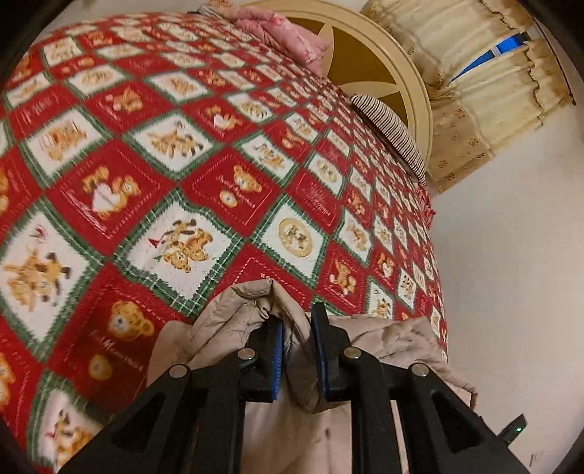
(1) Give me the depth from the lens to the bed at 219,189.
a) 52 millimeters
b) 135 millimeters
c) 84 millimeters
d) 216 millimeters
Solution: d)
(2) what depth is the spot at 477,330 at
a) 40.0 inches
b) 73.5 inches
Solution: a)
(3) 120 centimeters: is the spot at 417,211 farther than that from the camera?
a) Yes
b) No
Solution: b)
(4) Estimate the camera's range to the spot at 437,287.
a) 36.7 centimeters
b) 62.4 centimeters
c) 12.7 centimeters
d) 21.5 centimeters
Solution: b)
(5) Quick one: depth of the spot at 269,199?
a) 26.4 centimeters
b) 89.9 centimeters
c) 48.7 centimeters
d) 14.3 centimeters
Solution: a)
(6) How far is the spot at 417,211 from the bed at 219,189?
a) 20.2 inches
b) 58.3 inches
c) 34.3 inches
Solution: c)
